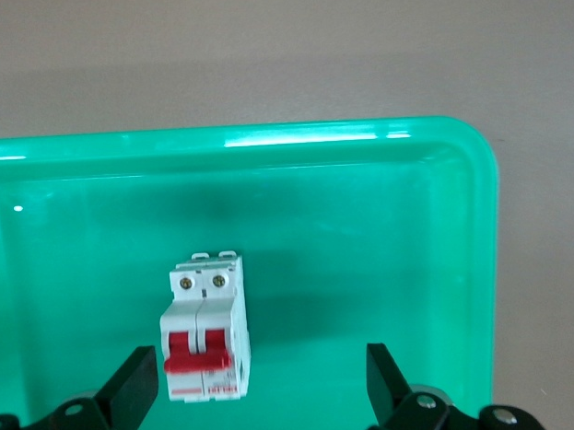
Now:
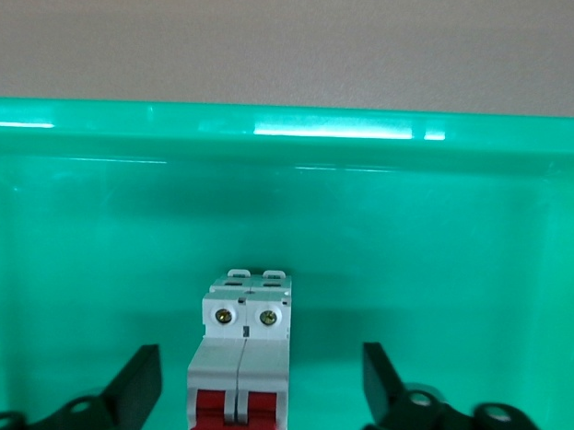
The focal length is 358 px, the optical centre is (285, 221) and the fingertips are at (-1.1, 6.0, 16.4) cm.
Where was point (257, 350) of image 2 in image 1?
[211, 303]
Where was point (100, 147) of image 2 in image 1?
[82, 169]
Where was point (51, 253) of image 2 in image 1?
[49, 256]
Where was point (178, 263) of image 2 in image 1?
[153, 254]
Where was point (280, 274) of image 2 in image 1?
[232, 254]
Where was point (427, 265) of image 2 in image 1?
[345, 236]
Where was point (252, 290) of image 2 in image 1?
[208, 264]
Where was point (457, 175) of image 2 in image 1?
[359, 165]
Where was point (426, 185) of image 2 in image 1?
[336, 174]
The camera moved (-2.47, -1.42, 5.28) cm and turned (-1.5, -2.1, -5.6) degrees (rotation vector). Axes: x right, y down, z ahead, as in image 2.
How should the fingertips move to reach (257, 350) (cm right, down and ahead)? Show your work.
In image 1: (211, 303)
Lens distortion: small
With the camera's turn undone = (211, 303) rotated by (1.5, 2.1, 5.6) degrees = (218, 286)
Parallax in y = 286 - 350 = -64 px
Pixels from centre = 286 - 221 = 65 px
Depth = (focal length × move down - pixels from centre × move ahead) / parallax = (358 × (-1.42) - 65 × 5.28) / (-64) = (-508.36 - 343.2) / (-64) = -851.56 / (-64) = 13.3 cm
Right of the camera = (x - centre x) × depth / focal length = (257 - 285) × 13.3 / 358 = -1.0 cm
Down from the camera = (y - centre y) × depth / focal length = (350 - 221) × 13.3 / 358 = 4.8 cm
Offset = (right, down, depth) - fingertips = (-1.0, 4.8, 13.3) - (-1.1, 6.0, 16.4) = (0.1, -1.2, -3.1) cm
Between the fingers? maybe
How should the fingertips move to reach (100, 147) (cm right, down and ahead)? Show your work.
In image 1: (82, 169)
Lens distortion: small
With the camera's turn undone = (82, 169) rotated by (1.5, 2.1, 5.6) degrees = (104, 142)
Parallax in y = 142 - 147 = -5 px, too small to triangulate
Depth by eye ≈ 16.1 cm
Right of the camera = (x - centre x) × depth / focal length = (100 - 285) × 16.1 / 358 = -8.3 cm
Down from the camera = (y - centre y) × depth / focal length = (147 - 221) × 16.1 / 358 = -3.3 cm
Offset = (right, down, depth) - fingertips = (-8.3, -3.3, 16.1) - (-1.1, 6.0, 16.4) = (-7.2, -9.3, -0.3) cm
Between the fingers? no
